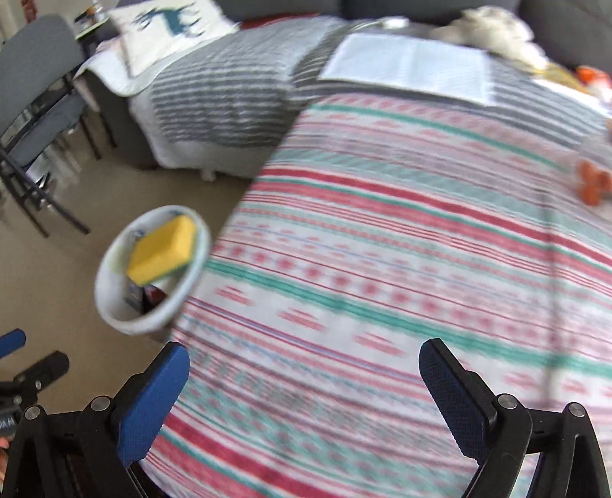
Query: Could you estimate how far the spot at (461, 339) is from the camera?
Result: about 0.186 metres
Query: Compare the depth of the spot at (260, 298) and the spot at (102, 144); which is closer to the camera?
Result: the spot at (260, 298)
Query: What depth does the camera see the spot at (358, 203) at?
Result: about 0.276 metres
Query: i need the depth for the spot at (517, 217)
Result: about 0.244 metres
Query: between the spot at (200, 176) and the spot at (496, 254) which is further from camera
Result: the spot at (200, 176)
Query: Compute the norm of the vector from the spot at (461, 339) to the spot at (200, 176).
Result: about 0.870 metres
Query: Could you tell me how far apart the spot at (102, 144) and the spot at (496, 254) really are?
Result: about 1.881 metres
